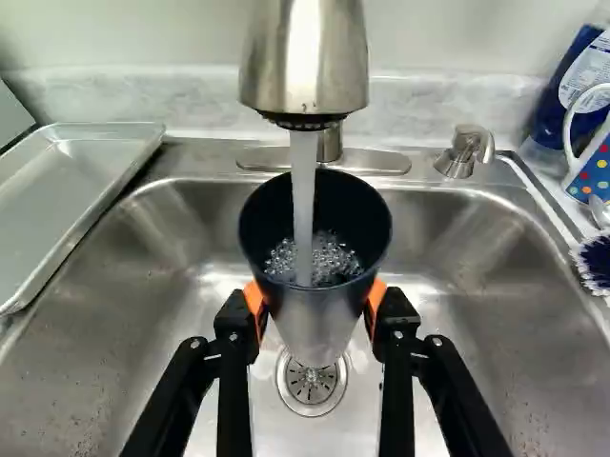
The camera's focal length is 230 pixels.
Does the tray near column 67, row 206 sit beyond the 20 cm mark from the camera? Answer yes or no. Yes.
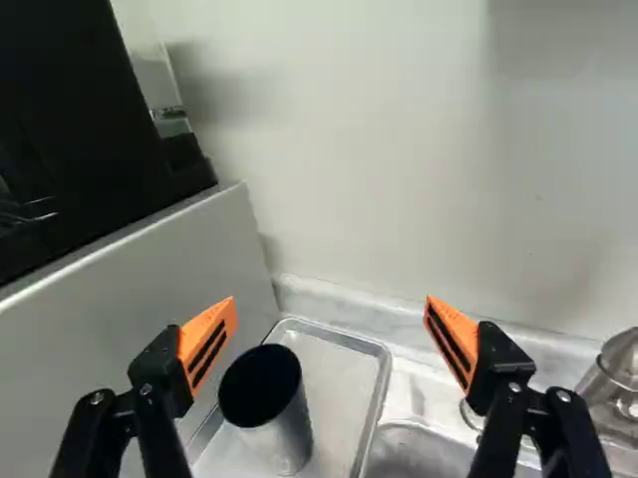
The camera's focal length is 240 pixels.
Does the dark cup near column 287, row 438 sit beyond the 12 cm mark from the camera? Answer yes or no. Yes.
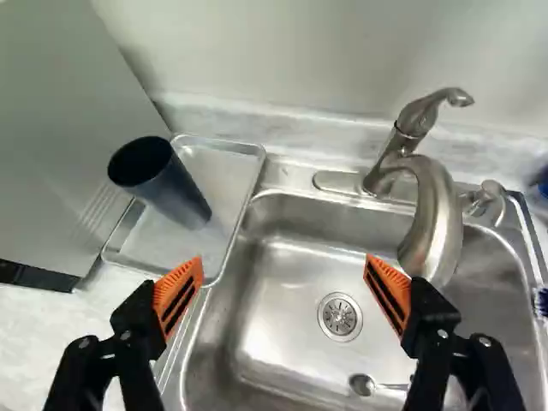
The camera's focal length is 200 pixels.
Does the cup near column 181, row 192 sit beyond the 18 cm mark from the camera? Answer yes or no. Yes.
